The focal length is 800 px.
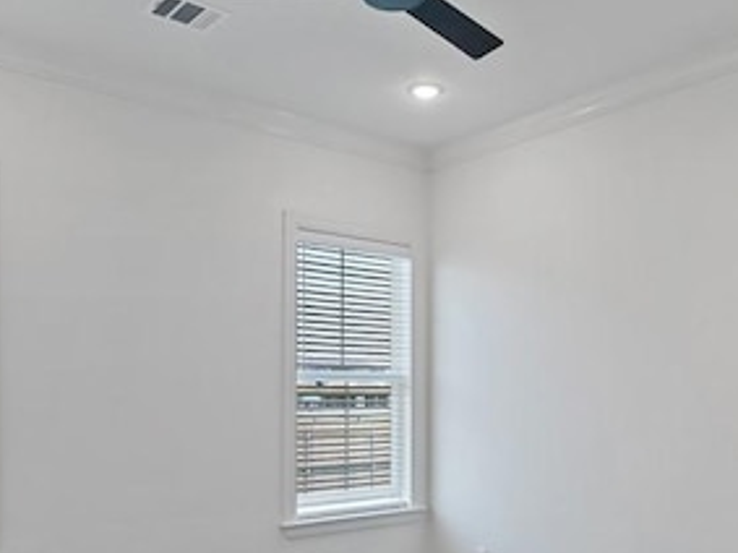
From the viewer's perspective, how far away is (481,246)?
4861mm

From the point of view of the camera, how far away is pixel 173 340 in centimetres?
418

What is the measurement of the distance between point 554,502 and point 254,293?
2.01m

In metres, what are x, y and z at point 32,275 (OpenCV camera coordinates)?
(-1.52, 0.02, 3.83)

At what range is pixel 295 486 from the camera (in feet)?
14.7

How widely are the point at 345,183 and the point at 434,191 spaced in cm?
67

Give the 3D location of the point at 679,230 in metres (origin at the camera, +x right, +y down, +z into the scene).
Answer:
(1.49, -0.21, 3.74)

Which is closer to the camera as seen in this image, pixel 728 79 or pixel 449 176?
pixel 728 79

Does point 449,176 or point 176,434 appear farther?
point 449,176

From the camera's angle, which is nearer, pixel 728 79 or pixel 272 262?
pixel 728 79

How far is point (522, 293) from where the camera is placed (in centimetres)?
454

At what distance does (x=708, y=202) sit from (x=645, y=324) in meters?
0.65

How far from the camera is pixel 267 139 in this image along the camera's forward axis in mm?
4653

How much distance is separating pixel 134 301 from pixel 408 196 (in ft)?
6.30

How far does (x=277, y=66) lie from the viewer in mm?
4055

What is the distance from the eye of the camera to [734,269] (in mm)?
3485

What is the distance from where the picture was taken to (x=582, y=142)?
169 inches

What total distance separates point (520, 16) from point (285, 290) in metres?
1.97

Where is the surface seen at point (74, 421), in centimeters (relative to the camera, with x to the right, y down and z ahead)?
(-138, 70, 384)

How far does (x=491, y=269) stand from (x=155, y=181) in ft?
6.35

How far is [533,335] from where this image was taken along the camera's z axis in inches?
175
